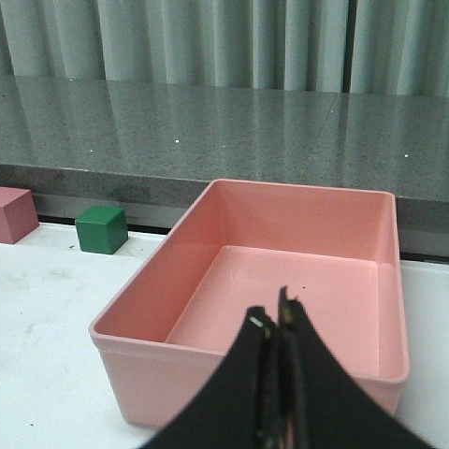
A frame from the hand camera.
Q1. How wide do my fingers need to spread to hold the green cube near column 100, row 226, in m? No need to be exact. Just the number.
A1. 0.07

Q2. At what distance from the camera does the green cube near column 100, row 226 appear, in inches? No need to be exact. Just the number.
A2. 25

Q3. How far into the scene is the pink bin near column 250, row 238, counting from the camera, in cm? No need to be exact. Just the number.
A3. 64

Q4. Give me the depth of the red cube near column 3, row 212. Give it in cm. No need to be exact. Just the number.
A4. 64

